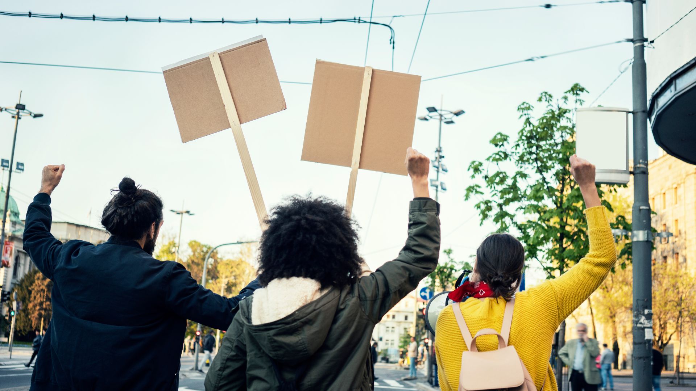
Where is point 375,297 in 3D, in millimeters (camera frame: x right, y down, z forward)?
(99, 362, 2311)

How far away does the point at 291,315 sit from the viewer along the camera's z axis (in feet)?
7.17

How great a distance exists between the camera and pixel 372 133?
310cm

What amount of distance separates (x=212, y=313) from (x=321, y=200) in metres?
0.65

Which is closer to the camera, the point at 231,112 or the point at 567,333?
the point at 231,112

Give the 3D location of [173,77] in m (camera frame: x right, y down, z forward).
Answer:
(-0.89, -0.60, 3.30)

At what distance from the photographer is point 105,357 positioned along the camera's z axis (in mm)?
2586

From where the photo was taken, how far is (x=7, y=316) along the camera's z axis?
5831 centimetres

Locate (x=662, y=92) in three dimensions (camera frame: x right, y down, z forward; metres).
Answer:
(4.58, -1.50, 9.45)

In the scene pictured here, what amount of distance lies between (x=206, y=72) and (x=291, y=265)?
143 centimetres

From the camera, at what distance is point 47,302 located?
5775cm

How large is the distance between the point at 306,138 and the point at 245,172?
1.18 feet

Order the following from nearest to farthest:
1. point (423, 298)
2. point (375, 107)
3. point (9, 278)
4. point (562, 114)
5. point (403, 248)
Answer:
1. point (403, 248)
2. point (375, 107)
3. point (562, 114)
4. point (423, 298)
5. point (9, 278)

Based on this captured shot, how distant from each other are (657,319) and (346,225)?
41.5 metres

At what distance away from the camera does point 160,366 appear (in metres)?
2.65

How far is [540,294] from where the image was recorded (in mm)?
2568

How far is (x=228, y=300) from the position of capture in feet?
8.91

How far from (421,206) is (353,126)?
0.84 metres

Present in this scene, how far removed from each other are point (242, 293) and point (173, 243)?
53914 mm

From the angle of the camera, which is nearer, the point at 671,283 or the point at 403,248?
the point at 403,248

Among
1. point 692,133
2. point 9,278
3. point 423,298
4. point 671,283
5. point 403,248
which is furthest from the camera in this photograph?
point 9,278

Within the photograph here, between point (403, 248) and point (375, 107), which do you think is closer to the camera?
point (403, 248)

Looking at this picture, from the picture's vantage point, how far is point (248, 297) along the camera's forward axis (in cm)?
235
